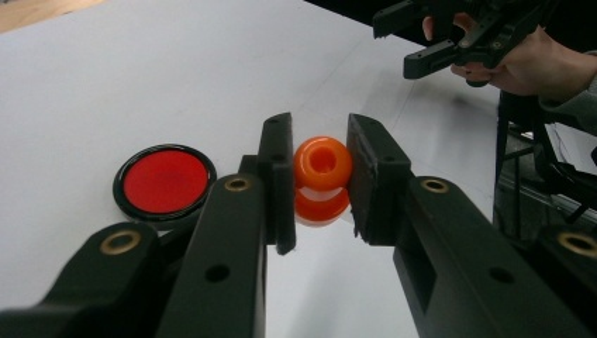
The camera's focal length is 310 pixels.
What gripper opening do I need for the red disc? Reply in plain English.
=> Approximately 5.5 centimeters.
Tell me the distance from the viewpoint to the red disc. Reply in plain English.
=> It's about 21.6 centimeters away.
